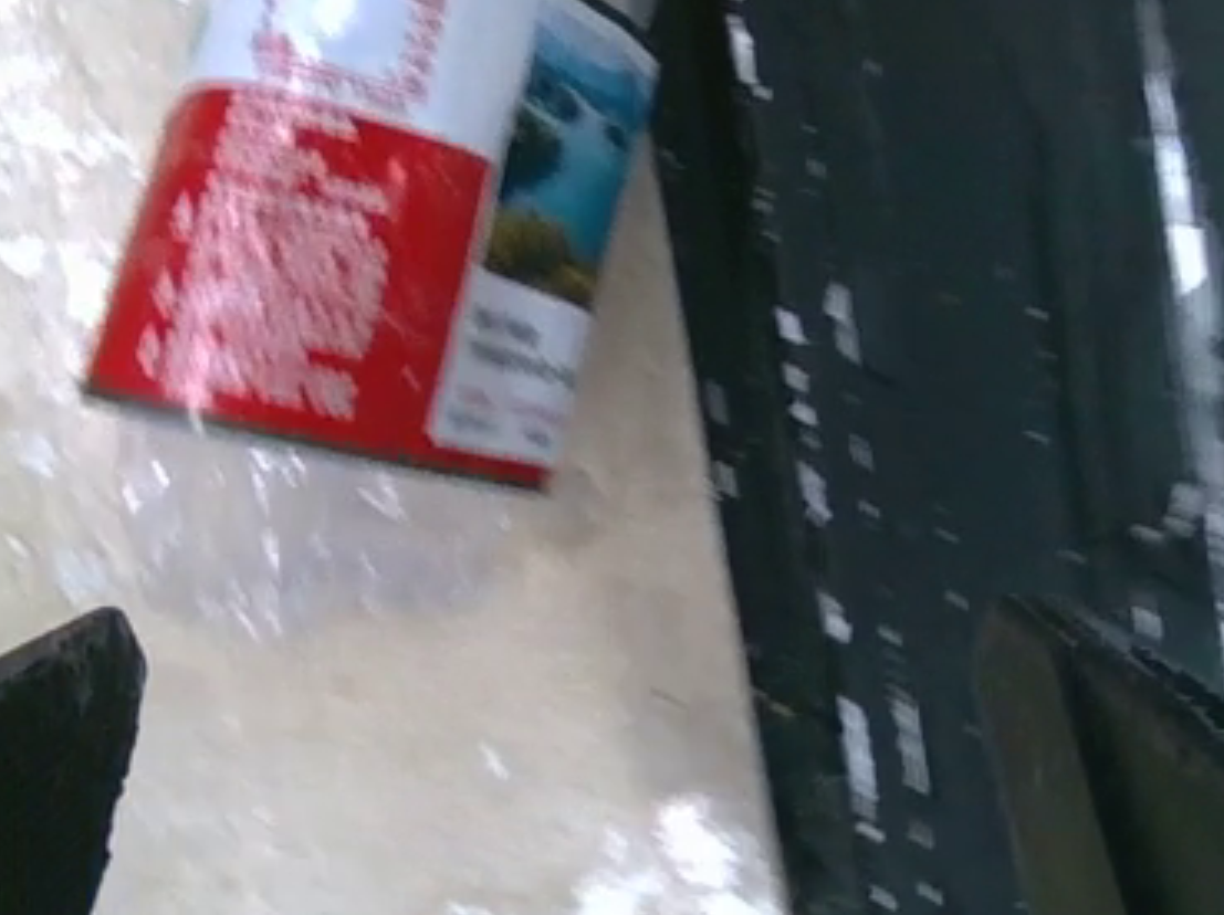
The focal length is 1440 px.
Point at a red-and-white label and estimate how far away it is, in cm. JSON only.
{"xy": [406, 124], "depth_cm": 16.8}
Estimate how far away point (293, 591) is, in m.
0.234
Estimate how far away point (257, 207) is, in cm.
16.4
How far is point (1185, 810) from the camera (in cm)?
9.7
